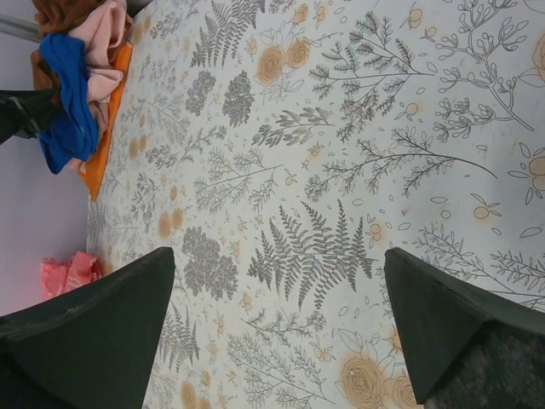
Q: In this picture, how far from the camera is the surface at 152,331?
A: Approximately 12.4 cm.
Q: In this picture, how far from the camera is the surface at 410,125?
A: Approximately 26.9 cm.
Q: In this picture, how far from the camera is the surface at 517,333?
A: Approximately 6.4 cm.
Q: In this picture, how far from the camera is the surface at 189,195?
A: Approximately 50.0 cm.
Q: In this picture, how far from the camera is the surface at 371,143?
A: Approximately 29.3 cm.
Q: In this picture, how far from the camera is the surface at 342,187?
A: Approximately 31.3 cm.
